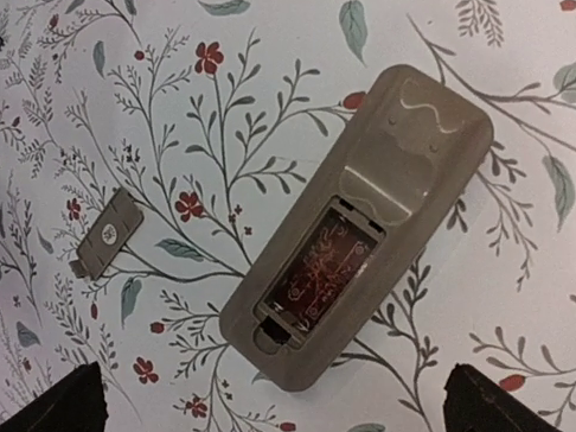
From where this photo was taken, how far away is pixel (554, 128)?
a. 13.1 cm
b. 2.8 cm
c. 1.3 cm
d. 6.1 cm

a.

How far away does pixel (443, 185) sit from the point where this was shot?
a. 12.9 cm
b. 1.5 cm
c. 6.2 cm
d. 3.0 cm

a.

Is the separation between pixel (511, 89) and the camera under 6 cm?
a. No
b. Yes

a.

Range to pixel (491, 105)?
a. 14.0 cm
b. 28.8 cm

a.

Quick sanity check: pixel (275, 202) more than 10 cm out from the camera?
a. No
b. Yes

b.

